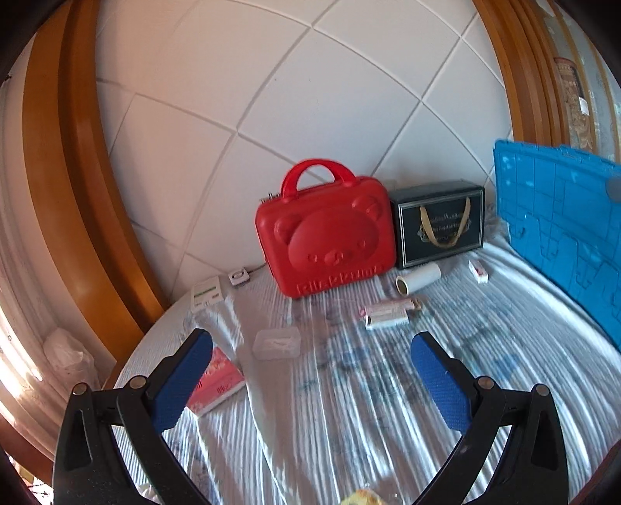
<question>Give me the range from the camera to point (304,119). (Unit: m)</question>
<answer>Around 0.590m.</answer>
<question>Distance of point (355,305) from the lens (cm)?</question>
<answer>Somewhere near 49.7cm.</answer>
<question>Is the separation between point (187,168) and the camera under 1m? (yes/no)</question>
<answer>yes</answer>
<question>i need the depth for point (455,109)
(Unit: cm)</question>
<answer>Point (455,109) sits about 58.7cm away.</answer>
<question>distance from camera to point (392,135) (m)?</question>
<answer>Close to 0.629m.</answer>
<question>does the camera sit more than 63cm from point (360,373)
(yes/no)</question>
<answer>no</answer>
